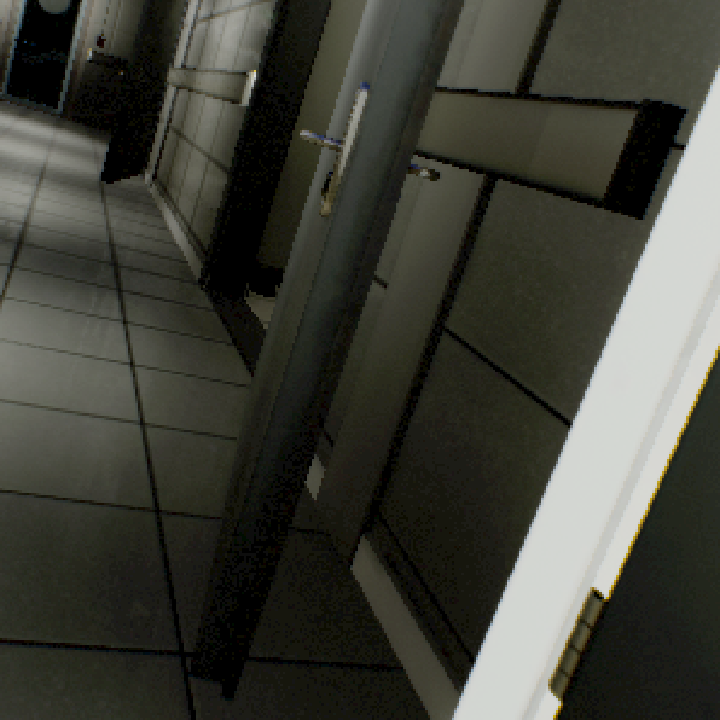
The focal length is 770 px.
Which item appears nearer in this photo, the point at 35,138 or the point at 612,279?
the point at 612,279

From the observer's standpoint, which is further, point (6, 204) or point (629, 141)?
point (6, 204)

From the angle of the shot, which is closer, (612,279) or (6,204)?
(612,279)

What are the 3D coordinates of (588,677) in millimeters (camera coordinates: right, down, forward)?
(336, 471, 1231)

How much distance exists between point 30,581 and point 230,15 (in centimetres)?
470

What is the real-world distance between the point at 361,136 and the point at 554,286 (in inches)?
21.1

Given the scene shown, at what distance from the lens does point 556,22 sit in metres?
1.63

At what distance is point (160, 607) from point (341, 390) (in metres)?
0.89

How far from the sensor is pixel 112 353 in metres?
2.82

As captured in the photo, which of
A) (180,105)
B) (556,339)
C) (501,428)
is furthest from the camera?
(180,105)

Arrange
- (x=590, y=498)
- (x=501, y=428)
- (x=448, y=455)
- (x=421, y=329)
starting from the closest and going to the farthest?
(x=590, y=498) < (x=501, y=428) < (x=448, y=455) < (x=421, y=329)

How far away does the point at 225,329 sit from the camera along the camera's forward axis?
142 inches

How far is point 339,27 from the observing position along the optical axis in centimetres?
401

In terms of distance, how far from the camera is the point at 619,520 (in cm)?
124

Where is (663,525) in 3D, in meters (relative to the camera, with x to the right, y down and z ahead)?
(0.42, 0.23, 1.15)

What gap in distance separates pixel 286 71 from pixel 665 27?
2.83 meters

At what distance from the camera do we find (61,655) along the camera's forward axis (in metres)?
1.36

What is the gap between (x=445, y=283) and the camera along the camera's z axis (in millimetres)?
1788

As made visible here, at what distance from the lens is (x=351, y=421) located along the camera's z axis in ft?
6.91

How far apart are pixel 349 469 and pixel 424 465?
33cm

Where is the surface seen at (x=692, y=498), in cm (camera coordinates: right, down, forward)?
(45, 18, 112)

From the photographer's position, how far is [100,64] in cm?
1203

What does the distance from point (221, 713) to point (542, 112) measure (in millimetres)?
1269
